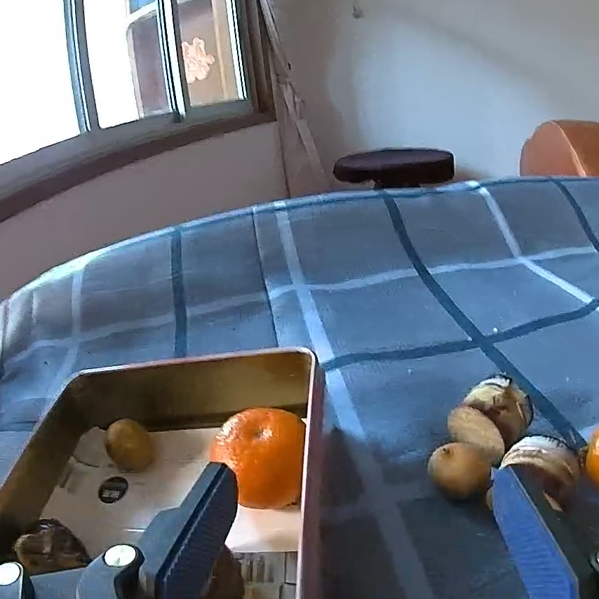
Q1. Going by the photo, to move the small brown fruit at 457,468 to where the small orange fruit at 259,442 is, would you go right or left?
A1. left

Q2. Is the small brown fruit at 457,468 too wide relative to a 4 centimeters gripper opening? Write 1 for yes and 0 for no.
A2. 0

